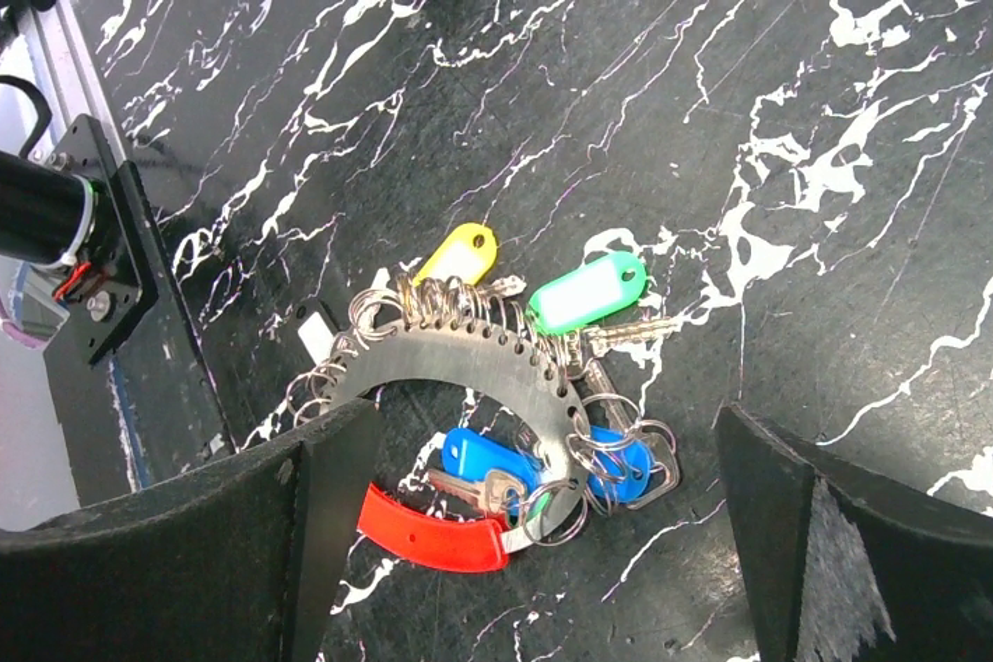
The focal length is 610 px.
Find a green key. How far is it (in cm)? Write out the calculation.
Pixel: (602, 287)
Endpoints: (536, 319), (643, 267)
Span in the image = √((643 − 536)² + (319 − 267)²) = 119 px
Physical span ≈ 4.4 cm
Distance = focal length × physical span / span in the image = 610 × 4.4 / 119 = 22.6 cm
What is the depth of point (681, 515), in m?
0.194
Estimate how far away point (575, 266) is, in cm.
23.1
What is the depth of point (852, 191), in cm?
18.9
